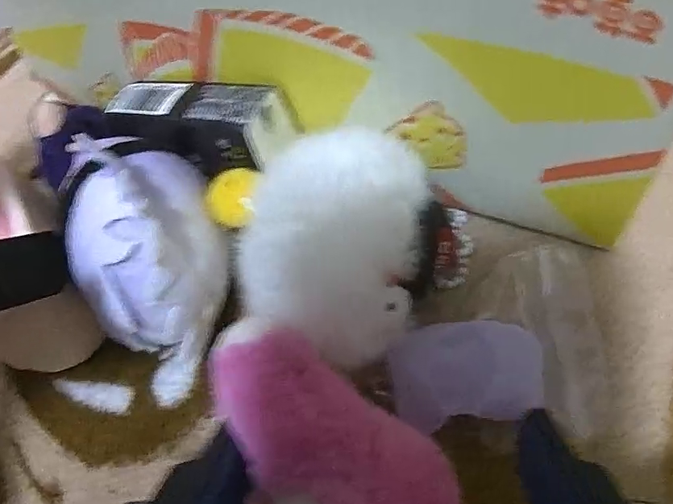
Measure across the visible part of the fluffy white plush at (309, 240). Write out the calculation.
Real size ≈ 4.2 cm
Edges: (245, 228), (419, 261)
Apparent size = √((419 - 245)² + (261 - 228)²) = 177 px
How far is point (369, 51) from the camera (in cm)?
10.8
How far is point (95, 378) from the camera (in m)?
0.153
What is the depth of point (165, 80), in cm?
13.8
